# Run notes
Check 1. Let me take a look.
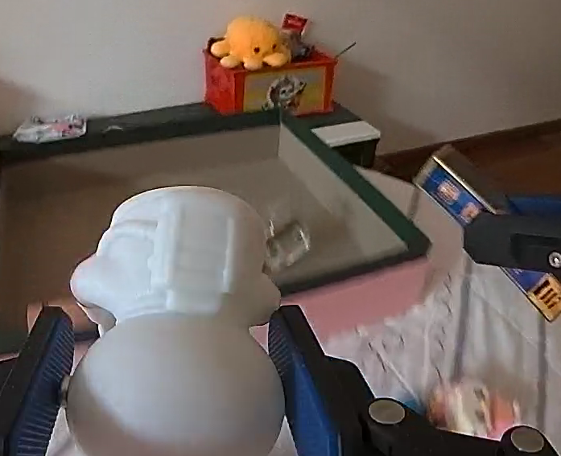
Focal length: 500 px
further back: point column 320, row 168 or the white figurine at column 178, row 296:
point column 320, row 168
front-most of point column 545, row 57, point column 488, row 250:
point column 488, row 250
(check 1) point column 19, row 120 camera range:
1.168 meters
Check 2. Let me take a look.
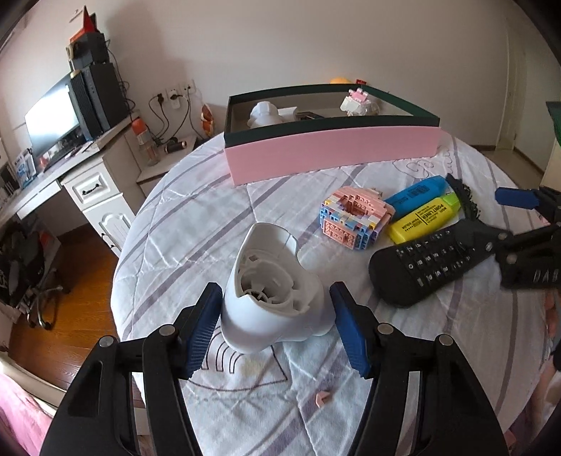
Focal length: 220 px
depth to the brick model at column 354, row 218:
0.147 meters
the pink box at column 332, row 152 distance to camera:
0.223 meters
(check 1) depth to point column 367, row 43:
1.598 meters
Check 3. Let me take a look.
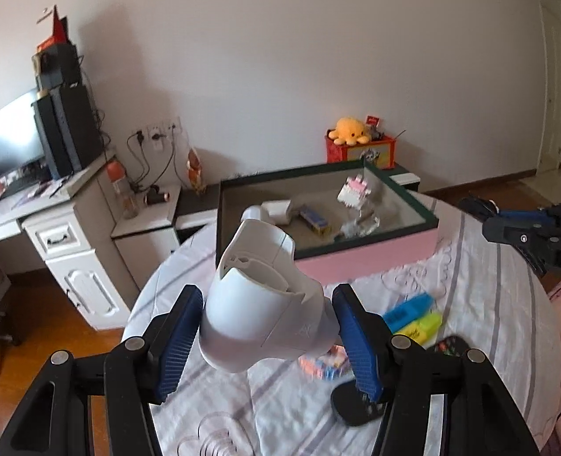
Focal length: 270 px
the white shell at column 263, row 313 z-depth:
0.083 meters
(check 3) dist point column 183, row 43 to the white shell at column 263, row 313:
1.322 meters
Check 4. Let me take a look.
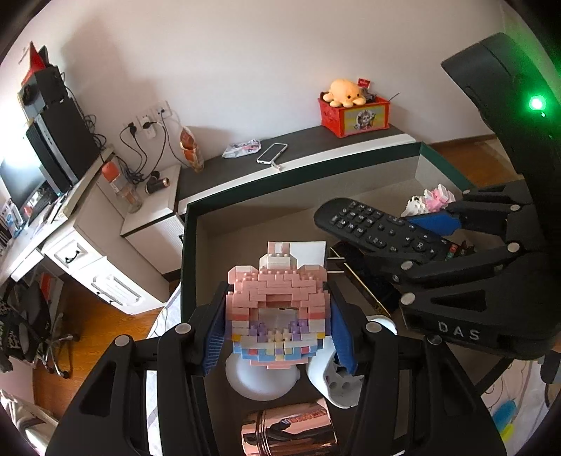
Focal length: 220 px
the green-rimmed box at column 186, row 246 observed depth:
0.168 meters
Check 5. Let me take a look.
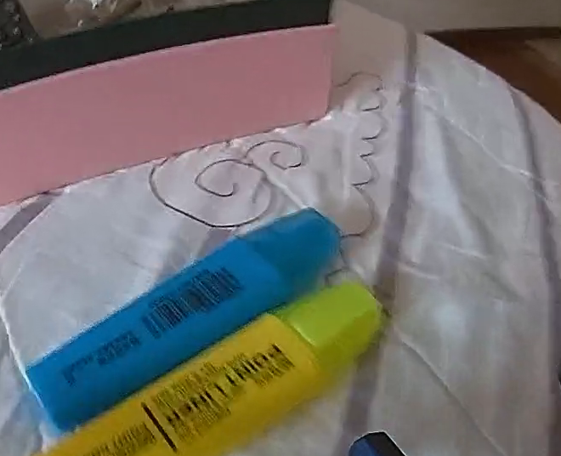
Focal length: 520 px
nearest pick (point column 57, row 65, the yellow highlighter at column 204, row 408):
the yellow highlighter at column 204, row 408
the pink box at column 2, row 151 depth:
0.159 meters
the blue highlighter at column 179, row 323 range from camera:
0.133 meters
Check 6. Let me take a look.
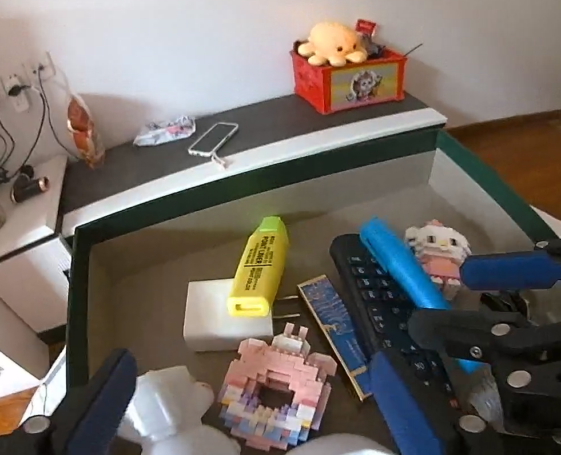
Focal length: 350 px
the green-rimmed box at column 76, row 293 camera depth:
0.168 meters
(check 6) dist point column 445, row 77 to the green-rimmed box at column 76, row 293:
1.632 meters
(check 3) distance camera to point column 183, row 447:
0.160 meters
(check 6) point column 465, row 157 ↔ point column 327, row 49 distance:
0.823 meters
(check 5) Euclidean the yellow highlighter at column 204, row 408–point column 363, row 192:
0.110 meters
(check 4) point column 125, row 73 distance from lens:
0.594 meters
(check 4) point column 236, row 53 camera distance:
0.708 meters
